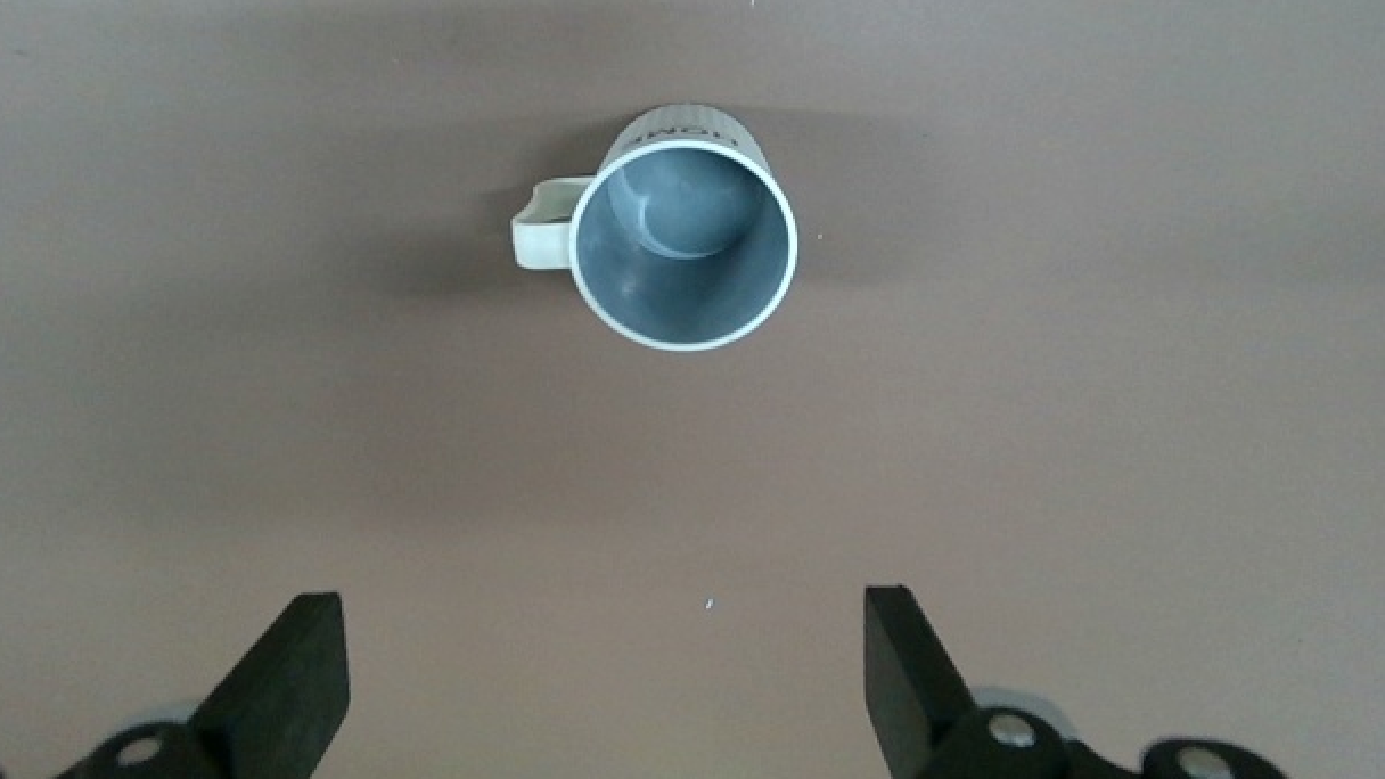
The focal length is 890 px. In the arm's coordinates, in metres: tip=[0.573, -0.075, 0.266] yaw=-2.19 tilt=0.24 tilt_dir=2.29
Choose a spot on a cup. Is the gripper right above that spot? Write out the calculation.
Cup: pixel (677, 238)
Spot straight below the gripper: (668, 214)
Gap right in the image ≈ 0.005 m
Gap up in the image ≈ -0.012 m
Image right, in the arm's axes = (cos(yaw), sin(yaw)) = (cos(-2.19), sin(-2.19)) = (-0.580, -0.814)
Image up, in the arm's axes = (-sin(yaw), cos(yaw)) = (0.814, -0.580)
Move = gap right · image right + gap up · image up = 0.005 · (-0.580, -0.814) + (-0.012) · (0.814, -0.580) = (-0.013, 0.003) m
Target = tip + move = (0.573, -0.075) + (-0.013, 0.003) = (0.560, -0.072) m
Length of the move = √((-0.013)² + 0.003²) = 0.013 m
Lined up (within 0.02 m)? 0.013 < 0.02, so yes
